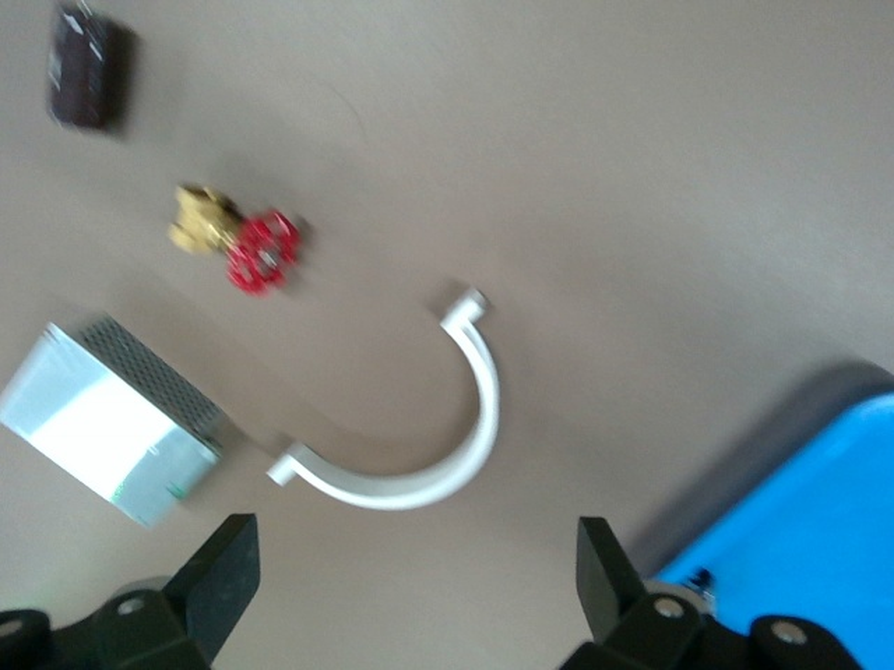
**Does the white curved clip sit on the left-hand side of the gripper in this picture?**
Yes

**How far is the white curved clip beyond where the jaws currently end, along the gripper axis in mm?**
214 mm

